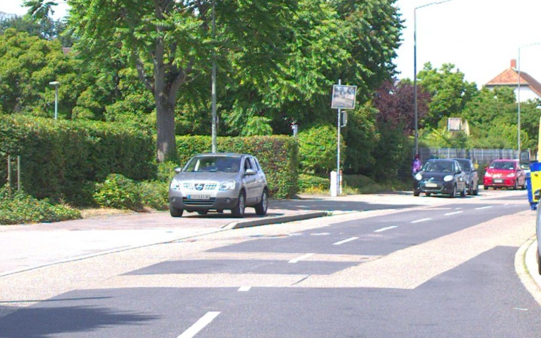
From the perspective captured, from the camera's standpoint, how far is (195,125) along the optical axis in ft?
219

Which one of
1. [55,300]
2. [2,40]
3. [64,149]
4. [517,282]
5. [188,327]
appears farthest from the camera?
[2,40]

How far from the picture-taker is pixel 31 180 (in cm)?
4226

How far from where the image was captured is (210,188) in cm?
4467

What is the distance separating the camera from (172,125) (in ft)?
218

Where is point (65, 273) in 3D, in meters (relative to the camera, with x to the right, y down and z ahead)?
(-2.55, 1.29, 23.16)

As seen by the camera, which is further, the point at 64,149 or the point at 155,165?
the point at 155,165

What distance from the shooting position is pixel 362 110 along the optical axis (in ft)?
262

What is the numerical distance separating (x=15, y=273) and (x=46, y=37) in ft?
185

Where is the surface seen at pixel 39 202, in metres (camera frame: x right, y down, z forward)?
(-5.12, 0.75, 41.33)

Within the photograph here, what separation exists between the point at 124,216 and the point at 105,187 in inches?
341

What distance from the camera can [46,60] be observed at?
7777cm

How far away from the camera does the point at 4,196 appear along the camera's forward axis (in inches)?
1629

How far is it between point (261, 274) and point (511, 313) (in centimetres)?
593

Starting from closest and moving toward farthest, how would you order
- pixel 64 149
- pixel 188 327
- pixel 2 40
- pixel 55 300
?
pixel 188 327
pixel 55 300
pixel 64 149
pixel 2 40

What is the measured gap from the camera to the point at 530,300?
18.6 metres

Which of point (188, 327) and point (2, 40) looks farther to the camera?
point (2, 40)

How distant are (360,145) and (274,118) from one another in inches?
143

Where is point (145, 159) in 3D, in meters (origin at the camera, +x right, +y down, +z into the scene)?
(-3.60, -0.28, 53.68)

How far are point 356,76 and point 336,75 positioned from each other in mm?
1783

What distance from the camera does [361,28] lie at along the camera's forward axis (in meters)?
75.3

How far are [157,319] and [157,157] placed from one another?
129 ft

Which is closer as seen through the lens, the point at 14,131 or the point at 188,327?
the point at 188,327
